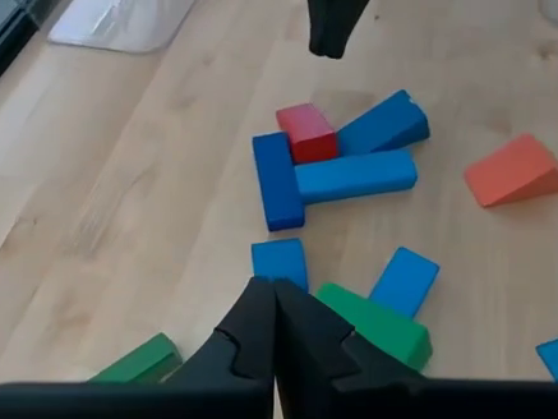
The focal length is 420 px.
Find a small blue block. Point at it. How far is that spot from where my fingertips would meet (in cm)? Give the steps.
Where the fingertips would meet: pixel (265, 304), depth ≈ 11.0 cm
Small blue block: pixel (392, 127), depth ≈ 27.9 cm
Ahead = object depth − fingertip depth = 27.9 − 11.0 = 16.9 cm
Right of the fingertips ≈ 10.2 cm
Down from the fingertips ≈ -9.0 cm
Distance = √(ahead² + right² + down²) = √(16.9² + 10.2² + (-9.0)²) = 21.7 cm
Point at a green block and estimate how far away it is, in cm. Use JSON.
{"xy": [395, 334], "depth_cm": 19.7}
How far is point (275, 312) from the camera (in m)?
0.084
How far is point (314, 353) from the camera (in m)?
0.066
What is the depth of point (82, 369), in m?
0.247
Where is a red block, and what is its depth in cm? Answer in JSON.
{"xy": [301, 120], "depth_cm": 29.5}
